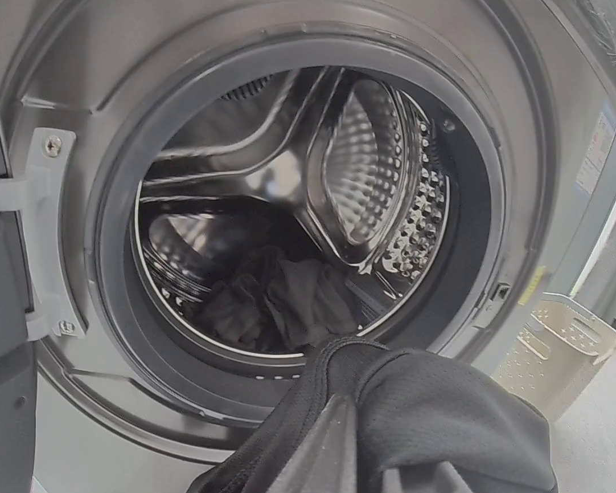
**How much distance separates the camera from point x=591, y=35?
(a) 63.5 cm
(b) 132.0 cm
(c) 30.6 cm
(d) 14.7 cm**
(d)

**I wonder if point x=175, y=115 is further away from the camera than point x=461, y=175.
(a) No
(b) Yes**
(a)

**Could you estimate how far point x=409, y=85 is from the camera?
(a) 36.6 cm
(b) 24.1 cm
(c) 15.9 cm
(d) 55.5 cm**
(c)

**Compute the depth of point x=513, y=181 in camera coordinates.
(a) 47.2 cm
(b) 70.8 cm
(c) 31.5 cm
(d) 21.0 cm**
(d)

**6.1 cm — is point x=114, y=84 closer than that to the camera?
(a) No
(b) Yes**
(a)

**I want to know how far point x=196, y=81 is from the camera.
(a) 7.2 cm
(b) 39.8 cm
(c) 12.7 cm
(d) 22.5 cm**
(c)

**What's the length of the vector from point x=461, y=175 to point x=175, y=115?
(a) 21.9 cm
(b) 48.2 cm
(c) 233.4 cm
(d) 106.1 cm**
(a)

